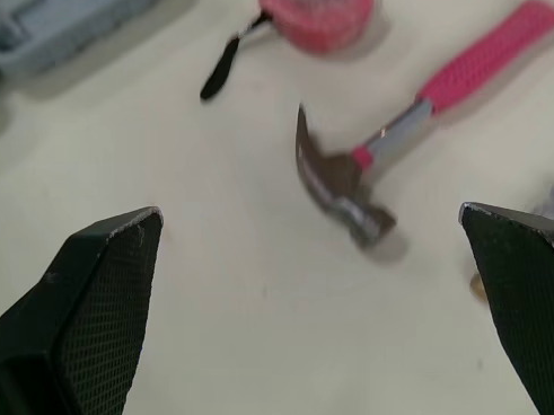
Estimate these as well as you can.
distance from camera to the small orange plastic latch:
small orange plastic latch not found
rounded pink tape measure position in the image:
(317, 1)
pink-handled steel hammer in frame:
1
